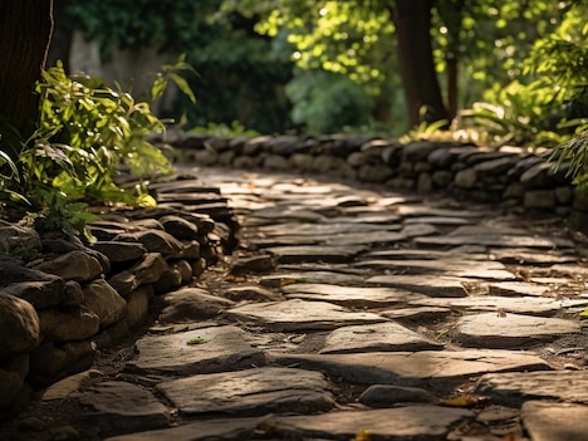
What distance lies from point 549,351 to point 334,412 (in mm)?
1062

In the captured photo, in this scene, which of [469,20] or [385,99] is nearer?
[469,20]

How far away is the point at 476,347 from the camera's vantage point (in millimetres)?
3745

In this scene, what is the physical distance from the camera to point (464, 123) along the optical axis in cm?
1166

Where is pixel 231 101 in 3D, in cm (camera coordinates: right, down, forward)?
(-123, -236, 1997)

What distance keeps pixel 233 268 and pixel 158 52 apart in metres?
14.7

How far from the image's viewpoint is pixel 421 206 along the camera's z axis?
8129mm

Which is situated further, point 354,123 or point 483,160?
point 354,123

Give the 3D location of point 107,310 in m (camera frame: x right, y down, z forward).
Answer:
(-0.71, 0.34, 3.84)

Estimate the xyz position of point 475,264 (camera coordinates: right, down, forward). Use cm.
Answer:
(101, 24, 558)

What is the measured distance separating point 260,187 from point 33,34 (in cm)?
456

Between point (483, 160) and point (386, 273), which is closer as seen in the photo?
point (386, 273)

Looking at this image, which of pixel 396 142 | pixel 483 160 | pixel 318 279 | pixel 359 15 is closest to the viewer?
pixel 318 279

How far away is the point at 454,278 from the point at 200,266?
132 centimetres

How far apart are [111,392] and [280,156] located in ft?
26.7

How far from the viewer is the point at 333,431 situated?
9.02ft

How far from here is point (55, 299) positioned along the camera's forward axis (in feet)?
11.1

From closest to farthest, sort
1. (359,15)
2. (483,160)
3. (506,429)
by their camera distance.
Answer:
1. (506,429)
2. (483,160)
3. (359,15)

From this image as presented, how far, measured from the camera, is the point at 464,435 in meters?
2.71

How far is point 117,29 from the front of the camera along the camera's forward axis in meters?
18.6

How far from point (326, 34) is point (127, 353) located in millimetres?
9976

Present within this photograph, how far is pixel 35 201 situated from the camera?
4560 millimetres

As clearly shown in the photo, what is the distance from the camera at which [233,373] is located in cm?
336
